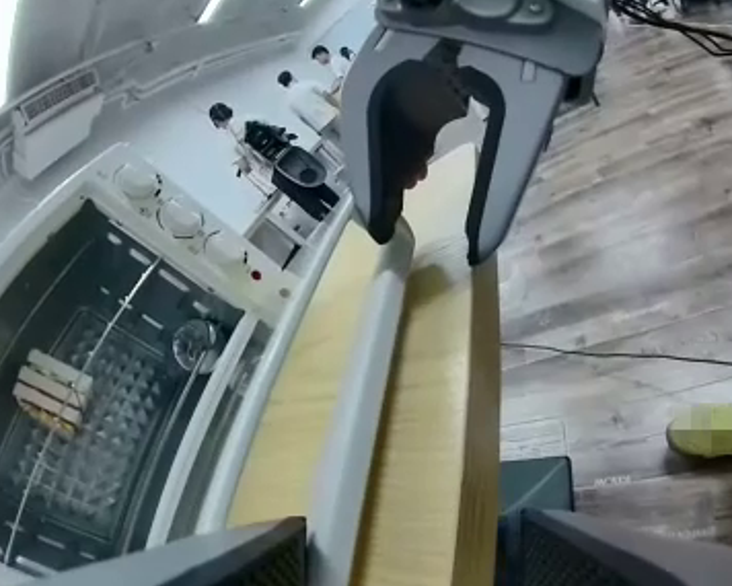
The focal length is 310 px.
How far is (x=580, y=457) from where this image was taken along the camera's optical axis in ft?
1.902

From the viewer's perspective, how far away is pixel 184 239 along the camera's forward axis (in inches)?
12.91

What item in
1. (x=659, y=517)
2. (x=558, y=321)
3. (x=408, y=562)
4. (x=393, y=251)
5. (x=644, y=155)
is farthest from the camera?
(x=644, y=155)

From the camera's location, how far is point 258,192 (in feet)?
13.298

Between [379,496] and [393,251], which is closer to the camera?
[379,496]

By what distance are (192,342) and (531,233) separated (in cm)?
131.2

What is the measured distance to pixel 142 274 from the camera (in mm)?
345

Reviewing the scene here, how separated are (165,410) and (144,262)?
0.257 metres

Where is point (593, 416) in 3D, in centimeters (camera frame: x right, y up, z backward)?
(58.2, -29.6, -62.2)

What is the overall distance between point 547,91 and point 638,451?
79.5cm

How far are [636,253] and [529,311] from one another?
0.414 m

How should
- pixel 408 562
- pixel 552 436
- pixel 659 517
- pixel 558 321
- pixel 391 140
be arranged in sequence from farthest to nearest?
pixel 558 321 → pixel 552 436 → pixel 659 517 → pixel 391 140 → pixel 408 562

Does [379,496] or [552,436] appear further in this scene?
[552,436]

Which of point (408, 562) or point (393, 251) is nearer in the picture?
point (408, 562)

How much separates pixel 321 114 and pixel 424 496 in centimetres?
510.8

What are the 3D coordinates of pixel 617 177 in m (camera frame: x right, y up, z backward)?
(1.020, 0.544, -1.065)

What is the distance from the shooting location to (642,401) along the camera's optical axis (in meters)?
0.549

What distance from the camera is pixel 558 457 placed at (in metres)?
0.584

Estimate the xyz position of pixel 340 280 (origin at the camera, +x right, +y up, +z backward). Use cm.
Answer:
(-2.5, 1.2, -30.8)

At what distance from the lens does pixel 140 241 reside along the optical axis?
30.9cm

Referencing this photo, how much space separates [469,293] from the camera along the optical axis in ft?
0.493

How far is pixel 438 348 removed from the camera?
140 millimetres

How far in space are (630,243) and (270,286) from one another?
111.0 centimetres
